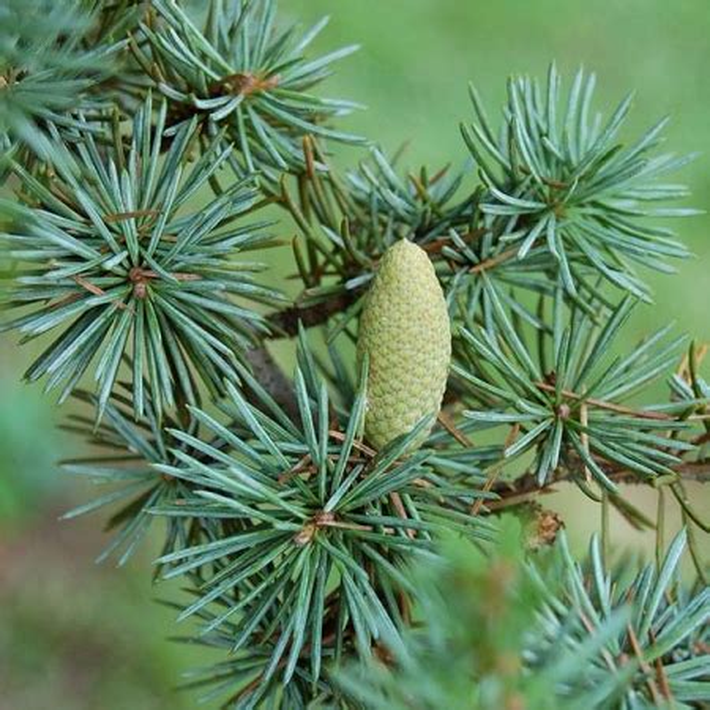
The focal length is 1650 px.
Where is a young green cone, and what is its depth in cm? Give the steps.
Location: (404, 344)
Endpoints: (396, 436), (411, 242)
Size in the image = sqrt((411 - 396)^2 + (436 - 242)^2) = 195 px
Real size: about 4.2 cm
Depth = focal length * real size / size in the image = 1650 * 4.2 / 195 = 35.5 cm
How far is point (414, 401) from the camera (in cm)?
35.8
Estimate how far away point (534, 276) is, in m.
0.413
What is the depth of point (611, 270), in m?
0.390
